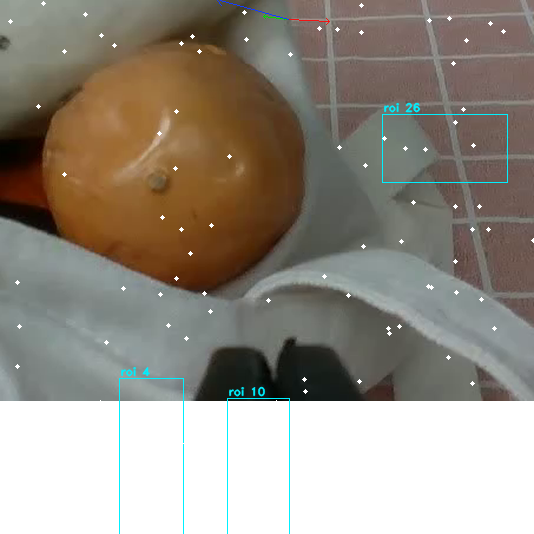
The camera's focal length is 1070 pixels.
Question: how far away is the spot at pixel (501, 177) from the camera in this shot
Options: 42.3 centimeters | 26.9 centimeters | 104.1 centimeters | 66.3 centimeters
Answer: 42.3 centimeters

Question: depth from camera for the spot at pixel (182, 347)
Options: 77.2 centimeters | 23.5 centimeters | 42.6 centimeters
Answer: 23.5 centimeters

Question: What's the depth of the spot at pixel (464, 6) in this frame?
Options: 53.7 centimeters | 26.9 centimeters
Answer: 53.7 centimeters

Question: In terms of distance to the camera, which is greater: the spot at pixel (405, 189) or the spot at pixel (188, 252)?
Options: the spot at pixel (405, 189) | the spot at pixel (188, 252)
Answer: the spot at pixel (405, 189)

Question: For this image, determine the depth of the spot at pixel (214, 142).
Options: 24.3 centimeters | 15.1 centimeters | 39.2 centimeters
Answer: 24.3 centimeters

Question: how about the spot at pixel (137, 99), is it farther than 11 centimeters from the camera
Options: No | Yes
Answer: Yes

